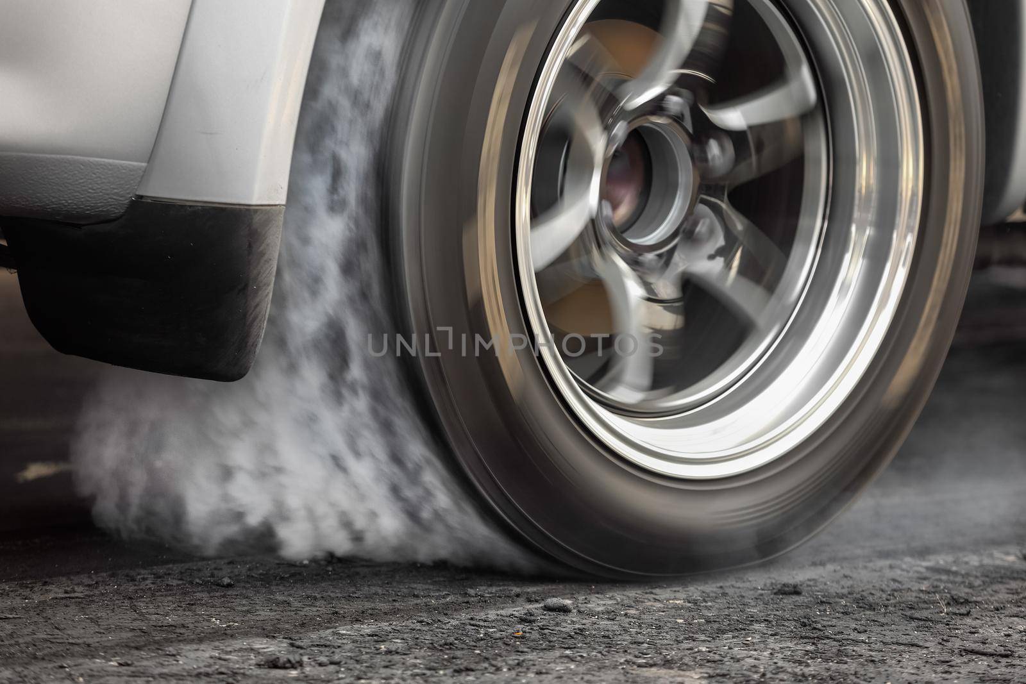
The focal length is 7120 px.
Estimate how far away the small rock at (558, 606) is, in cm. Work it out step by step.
Edges: (542, 604), (572, 606)
Real size ≈ 2.3 cm
Size in pixels = √((572 − 542)² + (606 − 604)²) = 30 px
Distance = focal length × real size ÷ size in pixels = 7120 × 2.3 ÷ 30 = 545.9 cm
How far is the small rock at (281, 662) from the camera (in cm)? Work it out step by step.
Edges: (260, 663), (303, 663)
Real size ≈ 3.2 cm
Size in pixels = 303 − 260 = 43 px
Distance = focal length × real size ÷ size in pixels = 7120 × 3.2 ÷ 43 = 529.9 cm
